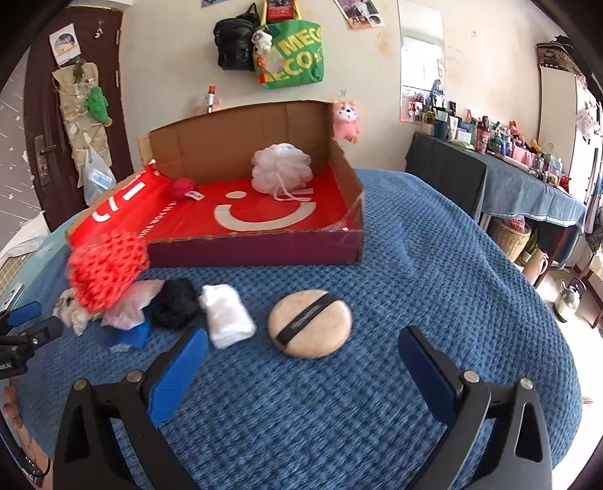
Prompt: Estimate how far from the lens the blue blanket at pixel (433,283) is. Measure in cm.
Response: 17.6 cm

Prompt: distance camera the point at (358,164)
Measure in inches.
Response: 48.4 in

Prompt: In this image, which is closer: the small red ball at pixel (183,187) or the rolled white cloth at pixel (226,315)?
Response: The rolled white cloth

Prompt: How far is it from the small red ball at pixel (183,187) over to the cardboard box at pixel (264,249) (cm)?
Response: 25.5 cm

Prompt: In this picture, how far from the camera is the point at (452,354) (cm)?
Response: 12.3 cm

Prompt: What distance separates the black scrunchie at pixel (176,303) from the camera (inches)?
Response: 5.7 in

